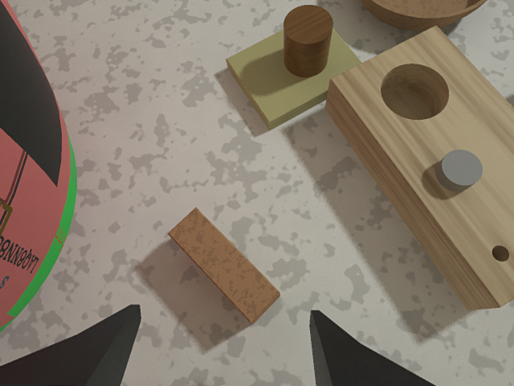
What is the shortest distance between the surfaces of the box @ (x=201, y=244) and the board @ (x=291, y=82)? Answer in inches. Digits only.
2.6
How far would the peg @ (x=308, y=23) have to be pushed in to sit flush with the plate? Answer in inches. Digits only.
1.1
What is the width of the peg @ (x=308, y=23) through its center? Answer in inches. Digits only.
1.0
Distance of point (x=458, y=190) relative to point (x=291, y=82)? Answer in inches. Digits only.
4.3
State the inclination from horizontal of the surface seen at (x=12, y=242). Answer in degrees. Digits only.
77
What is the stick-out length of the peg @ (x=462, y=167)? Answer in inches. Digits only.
0.3
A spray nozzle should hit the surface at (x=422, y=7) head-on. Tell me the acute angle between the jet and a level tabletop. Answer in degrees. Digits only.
90
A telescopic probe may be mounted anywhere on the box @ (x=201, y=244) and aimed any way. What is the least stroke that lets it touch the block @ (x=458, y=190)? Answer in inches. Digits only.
3.0
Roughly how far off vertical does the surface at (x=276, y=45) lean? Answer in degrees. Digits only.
90
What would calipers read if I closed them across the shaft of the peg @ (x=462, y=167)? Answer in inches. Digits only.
0.7
